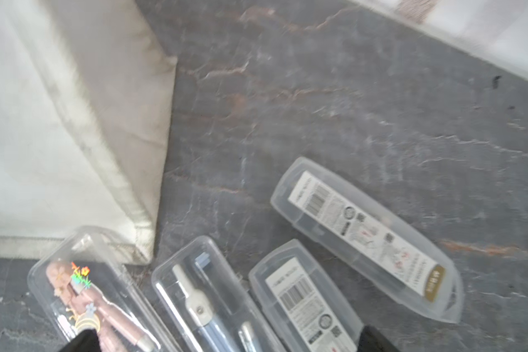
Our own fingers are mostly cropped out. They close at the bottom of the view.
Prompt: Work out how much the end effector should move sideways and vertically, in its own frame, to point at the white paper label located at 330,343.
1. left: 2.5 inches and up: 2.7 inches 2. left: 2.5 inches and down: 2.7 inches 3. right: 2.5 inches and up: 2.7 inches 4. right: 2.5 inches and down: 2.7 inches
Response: 4.

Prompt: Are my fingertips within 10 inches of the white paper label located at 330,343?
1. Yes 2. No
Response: 1.

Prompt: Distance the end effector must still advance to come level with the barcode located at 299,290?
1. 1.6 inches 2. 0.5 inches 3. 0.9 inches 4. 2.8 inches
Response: 4.

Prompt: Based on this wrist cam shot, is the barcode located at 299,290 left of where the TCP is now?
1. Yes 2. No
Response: 2.

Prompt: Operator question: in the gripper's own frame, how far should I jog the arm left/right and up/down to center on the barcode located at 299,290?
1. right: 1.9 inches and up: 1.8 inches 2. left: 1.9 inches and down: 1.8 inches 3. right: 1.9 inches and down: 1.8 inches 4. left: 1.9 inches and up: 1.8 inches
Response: 3.

